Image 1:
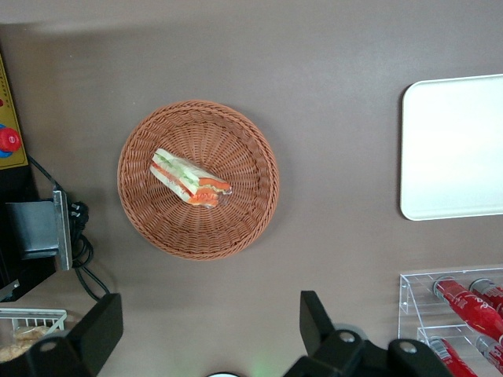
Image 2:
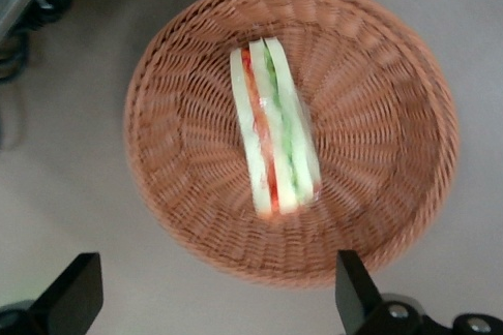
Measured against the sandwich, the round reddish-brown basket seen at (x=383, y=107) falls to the right in the image.
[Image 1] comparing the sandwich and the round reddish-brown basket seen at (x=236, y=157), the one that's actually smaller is the sandwich.
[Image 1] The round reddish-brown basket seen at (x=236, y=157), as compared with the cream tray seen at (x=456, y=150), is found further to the left in the image.
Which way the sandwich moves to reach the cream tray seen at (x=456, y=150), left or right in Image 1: right.
